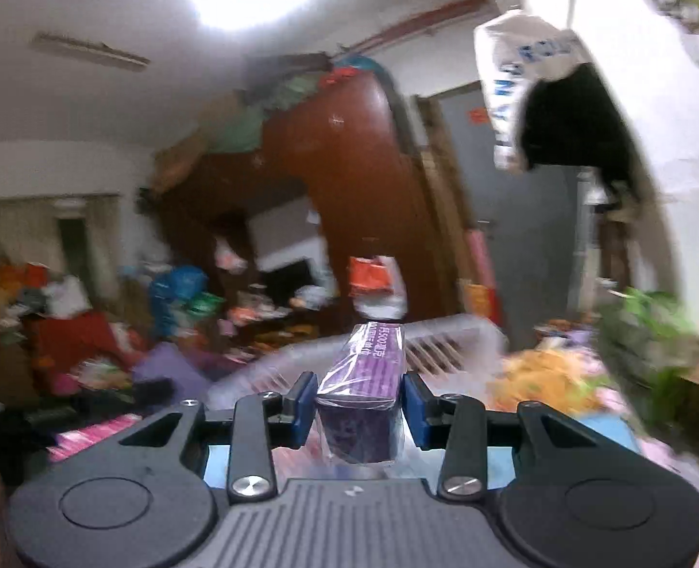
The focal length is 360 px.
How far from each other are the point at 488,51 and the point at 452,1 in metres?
2.17

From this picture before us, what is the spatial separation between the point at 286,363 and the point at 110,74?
339.7 cm

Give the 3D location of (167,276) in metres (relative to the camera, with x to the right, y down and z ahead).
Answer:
(-1.765, -0.081, 3.185)

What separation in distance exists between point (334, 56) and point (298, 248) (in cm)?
185.6

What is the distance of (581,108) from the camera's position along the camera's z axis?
896mm

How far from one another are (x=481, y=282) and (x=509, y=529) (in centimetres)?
268.0

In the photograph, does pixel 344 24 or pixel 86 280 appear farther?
pixel 86 280

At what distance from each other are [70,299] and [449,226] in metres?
3.30

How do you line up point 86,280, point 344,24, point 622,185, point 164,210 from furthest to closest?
1. point 164,210
2. point 86,280
3. point 344,24
4. point 622,185

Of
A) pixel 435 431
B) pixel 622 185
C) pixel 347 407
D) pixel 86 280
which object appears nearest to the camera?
pixel 435 431

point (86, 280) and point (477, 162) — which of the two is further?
point (86, 280)

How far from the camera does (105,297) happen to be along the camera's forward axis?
3.15 m

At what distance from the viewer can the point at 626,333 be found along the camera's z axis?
713 mm

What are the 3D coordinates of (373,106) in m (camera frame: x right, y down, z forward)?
(0.165, -1.271, 2.352)

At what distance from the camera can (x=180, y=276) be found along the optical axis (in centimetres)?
312.4

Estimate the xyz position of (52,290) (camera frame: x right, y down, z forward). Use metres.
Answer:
(-2.627, 0.035, 2.385)

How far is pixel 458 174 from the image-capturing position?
2524 mm

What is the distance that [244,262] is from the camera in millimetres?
3446

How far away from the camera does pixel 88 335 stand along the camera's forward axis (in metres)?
2.56

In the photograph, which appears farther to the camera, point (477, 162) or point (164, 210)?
point (164, 210)

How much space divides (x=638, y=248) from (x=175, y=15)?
10.737 ft

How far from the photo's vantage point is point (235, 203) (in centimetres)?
304.4

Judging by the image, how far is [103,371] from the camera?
244.9 centimetres
